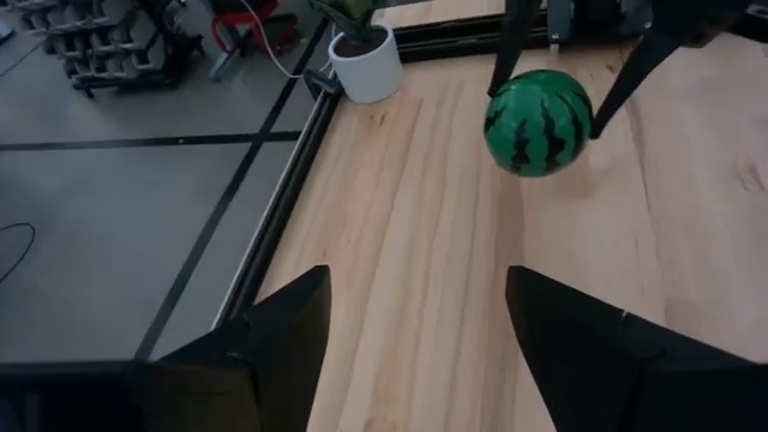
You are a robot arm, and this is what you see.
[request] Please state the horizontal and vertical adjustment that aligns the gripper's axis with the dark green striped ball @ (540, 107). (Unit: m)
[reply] Right: 0.068m, then up: 0.042m
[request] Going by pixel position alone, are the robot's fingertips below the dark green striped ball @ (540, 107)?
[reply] Yes
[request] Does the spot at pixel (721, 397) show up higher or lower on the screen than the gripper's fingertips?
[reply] Lower
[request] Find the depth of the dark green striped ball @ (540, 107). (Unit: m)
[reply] 0.198m
